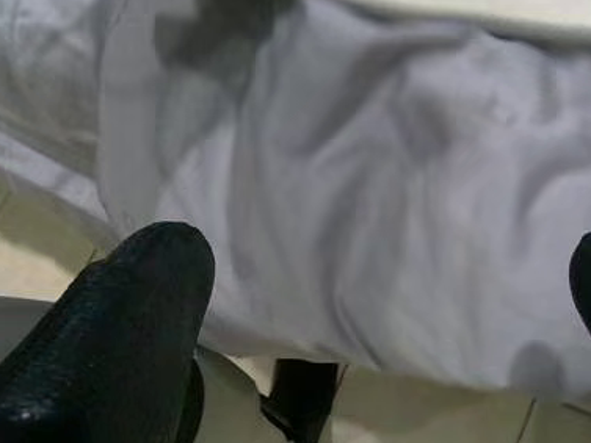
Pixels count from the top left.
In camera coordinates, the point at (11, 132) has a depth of 0.441m.
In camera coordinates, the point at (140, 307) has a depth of 0.076m.
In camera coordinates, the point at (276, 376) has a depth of 0.688m.
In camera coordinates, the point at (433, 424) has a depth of 0.649m.
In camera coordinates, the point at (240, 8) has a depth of 0.210m.
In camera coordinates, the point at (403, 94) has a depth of 0.173m.
